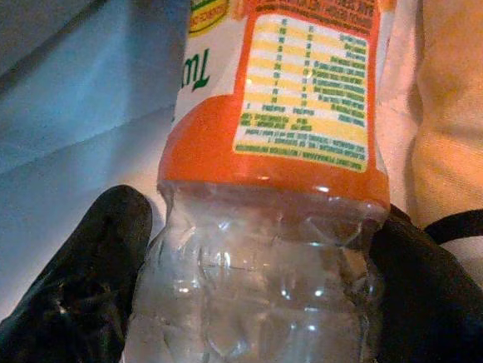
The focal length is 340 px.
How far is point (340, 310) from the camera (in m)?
0.067
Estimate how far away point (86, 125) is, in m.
0.114
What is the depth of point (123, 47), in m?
0.121
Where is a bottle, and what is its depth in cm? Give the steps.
Pixel: (258, 287)
Edges: (159, 173), (388, 189)
Size in the image = √((388 - 159)² + (189 - 173)²) = 230 px
Real size ≈ 4.9 cm
Distance from the camera = focal length × real size / size in the image = 340 × 4.9 / 230 = 7.2 cm
